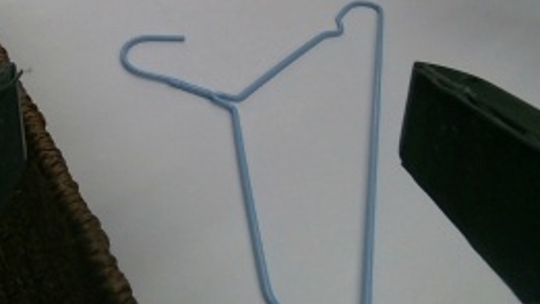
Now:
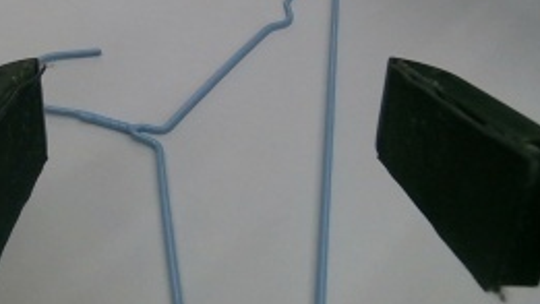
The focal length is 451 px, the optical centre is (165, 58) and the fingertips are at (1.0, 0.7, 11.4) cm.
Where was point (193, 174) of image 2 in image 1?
[263, 133]
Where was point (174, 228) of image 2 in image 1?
[249, 169]
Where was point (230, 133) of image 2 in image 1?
[293, 107]
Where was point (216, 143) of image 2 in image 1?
[281, 113]
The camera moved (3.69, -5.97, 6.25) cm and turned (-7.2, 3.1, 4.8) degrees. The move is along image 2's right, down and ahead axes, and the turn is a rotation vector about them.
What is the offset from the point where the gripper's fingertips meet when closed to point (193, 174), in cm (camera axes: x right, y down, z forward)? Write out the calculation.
Match in image 1: (263, 133)
Lens distortion: small
With the camera's turn undone = (263, 133) rotated by (7.2, -3.1, -4.8) degrees = (240, 68)
Parallax in y = 68 - 174 = -106 px
Pixels from centre = 68 - 58 = 10 px
Depth = (focal length * move down - pixels from centre * move ahead) / parallax = (451 * (-5.97) - 10 * 6.25) / (-106) = (-2692.47 - 62.5) / (-106) = -2754.97 / (-106) = 26.0 cm
Right of the camera = (x - centre x) * depth / focal length = (193 - 165) * 26.0 / 451 = 1.6 cm
Down from the camera = (y - centre y) * depth / focal length = (174 - 58) * 26.0 / 451 = 6.7 cm
Offset = (right, down, depth) - fingertips = (1.6, 6.7, 26.0) - (1.0, 0.7, 11.4) = (0.6, 6.0, 14.6) cm
Between the fingers? no
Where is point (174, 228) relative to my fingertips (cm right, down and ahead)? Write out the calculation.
Match in image 1: (249, 169)
Lens distortion: small
With the camera's turn undone = (249, 169) rotated by (7.2, -3.1, -4.8) degrees = (229, 104)
Parallax in y = 104 - 228 = -124 px
Pixels from centre = 104 - 58 = 46 px
Depth = (focal length * move down - pixels from centre * move ahead) / parallax = (451 * (-5.97) - 46 * 6.25) / (-124) = (-2692.47 - 287.5) / (-124) = -2979.97 / (-124) = 24.0 cm
Right of the camera = (x - centre x) * depth / focal length = (174 - 165) * 24.0 / 451 = 0.5 cm
Down from the camera = (y - centre y) * depth / focal length = (228 - 58) * 24.0 / 451 = 9.0 cm
Offset = (right, down, depth) - fingertips = (0.5, 9.0, 24.0) - (1.0, 0.7, 11.4) = (-0.5, 8.3, 12.6) cm
Between the fingers? no
